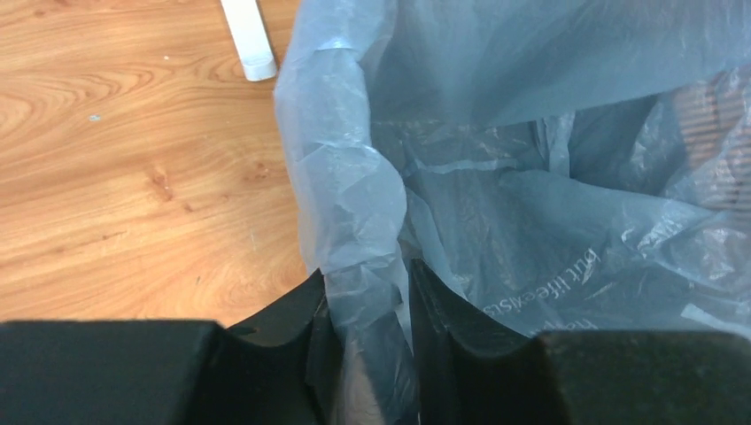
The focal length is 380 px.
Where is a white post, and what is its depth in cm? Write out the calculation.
Location: (248, 40)
Opposite edges: (234, 42), (265, 33)
Apparent size = √((265 − 234)² + (42 − 33)²) = 32 px
Physical size ≈ 2.9 cm
Distance from the camera = focal length × physical size ÷ apparent size = 380 × 2.9 ÷ 32 = 34.4 cm
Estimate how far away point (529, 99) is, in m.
0.307
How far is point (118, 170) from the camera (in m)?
0.346
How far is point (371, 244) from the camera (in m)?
0.111
